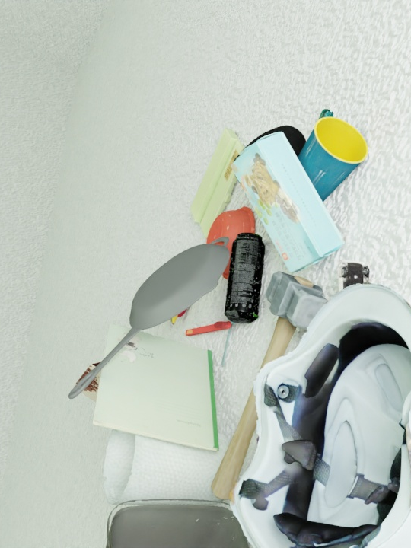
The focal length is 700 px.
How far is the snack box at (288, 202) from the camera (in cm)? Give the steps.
Opposite edges: (251, 143), (318, 260)
Physical span ≈ 17.7 cm
Span in pixels = √((318 − 251)² + (260 − 143)²) = 135 px
Depth = focal length × physical span / span in pixels = 700 × 17.7 / 135 = 91.8 cm
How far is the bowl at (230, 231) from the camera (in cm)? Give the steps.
Opposite edges: (255, 220), (222, 275)
Physical span ≈ 10.9 cm
Span in pixels = √((255 − 222)² + (275 − 220)²) = 64 px
Depth = focal length × physical span / span in pixels = 700 × 10.9 / 64 = 119.2 cm
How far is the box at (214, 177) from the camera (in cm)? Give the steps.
Opposite edges: (238, 136), (200, 226)
Physical span ≈ 18.8 cm
Span in pixels = √((238 − 200)² + (226 − 136)²) = 98 px
Depth = focal length × physical span / span in pixels = 700 × 18.8 / 98 = 134.3 cm
